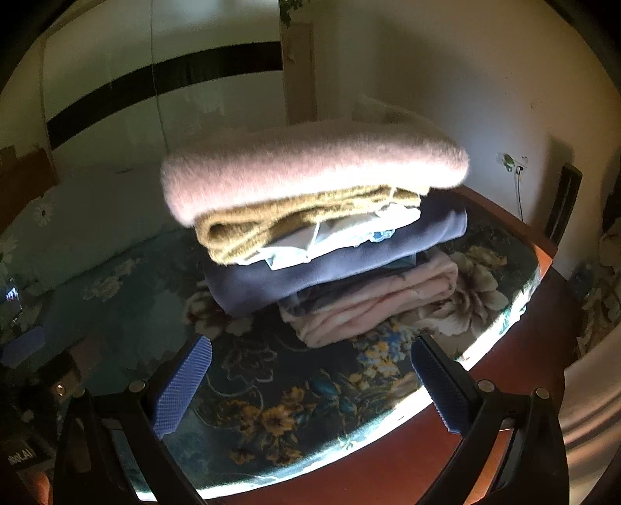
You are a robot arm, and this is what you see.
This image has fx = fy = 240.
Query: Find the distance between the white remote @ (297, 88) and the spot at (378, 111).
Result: not in frame
Query: At which pixel can you see a blue-grey garment, and how far away, in metres?
Result: (349, 259), 0.300 m
Query: Locate the mustard knit and estimate the distance from the camera (metres).
Result: (271, 225), 0.249 m
